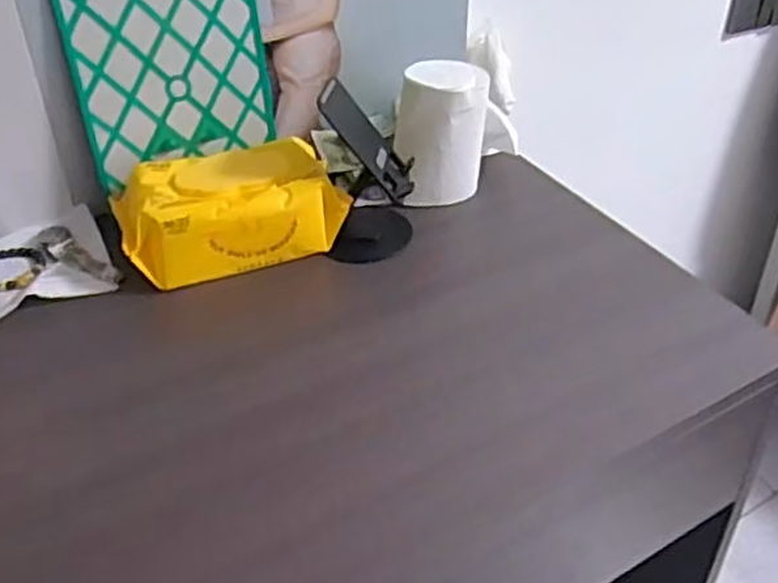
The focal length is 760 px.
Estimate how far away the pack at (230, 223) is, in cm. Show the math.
Edge pixels: (122, 251), (351, 197)
Physical span ≈ 20.9 cm
Span in the image = √((351 - 122)² + (251 - 197)²) = 235 px
Depth = focal length · physical span / span in the image = 760 · 20.9 / 235 = 67.6 cm
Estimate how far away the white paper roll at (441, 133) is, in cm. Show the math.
Edge pixels: (448, 60), (429, 207)
Physical span ≈ 14.4 cm
Span in the image = √((448 - 429)² + (207 - 60)²) = 148 px
Depth = focal length · physical span / span in the image = 760 · 14.4 / 148 = 73.9 cm
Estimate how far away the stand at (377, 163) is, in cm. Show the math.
Edge pixels: (339, 80), (353, 264)
Physical span ≈ 16.6 cm
Span in the image = √((353 - 339)² + (264 - 80)²) = 185 px
Depth = focal length · physical span / span in the image = 760 · 16.6 / 185 = 68.2 cm
